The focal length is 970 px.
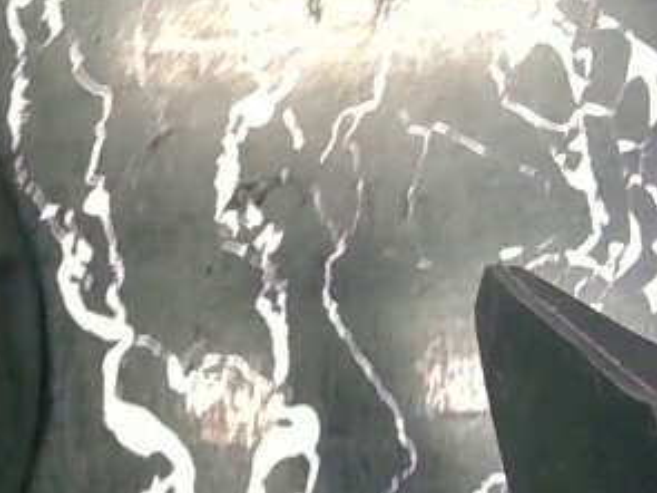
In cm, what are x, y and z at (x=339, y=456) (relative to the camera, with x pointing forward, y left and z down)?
(29.8, -0.3, 6.2)

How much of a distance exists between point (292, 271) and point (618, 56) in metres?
0.115

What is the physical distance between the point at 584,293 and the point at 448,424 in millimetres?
56

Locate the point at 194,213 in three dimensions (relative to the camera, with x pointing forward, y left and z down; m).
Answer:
(0.291, 0.041, -0.010)

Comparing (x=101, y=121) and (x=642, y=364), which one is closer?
(x=642, y=364)

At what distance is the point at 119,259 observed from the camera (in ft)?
0.957

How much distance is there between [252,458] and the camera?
0.977 ft

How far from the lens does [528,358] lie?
12.6 cm

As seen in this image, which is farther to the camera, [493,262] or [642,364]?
[493,262]

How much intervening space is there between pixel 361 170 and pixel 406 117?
2.1cm

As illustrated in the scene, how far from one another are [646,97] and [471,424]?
0.110 m

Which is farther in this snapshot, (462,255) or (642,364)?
(462,255)

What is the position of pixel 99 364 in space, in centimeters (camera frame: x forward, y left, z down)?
(29.4, 7.1, 3.6)

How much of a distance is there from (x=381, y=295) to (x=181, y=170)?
7.1 centimetres

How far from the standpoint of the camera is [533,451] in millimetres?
127

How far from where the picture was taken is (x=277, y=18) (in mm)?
286

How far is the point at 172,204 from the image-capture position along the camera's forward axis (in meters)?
0.290

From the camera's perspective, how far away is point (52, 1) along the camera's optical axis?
0.284m

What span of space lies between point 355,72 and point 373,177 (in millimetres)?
32

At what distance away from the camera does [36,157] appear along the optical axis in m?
0.288

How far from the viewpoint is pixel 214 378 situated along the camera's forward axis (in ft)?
0.969
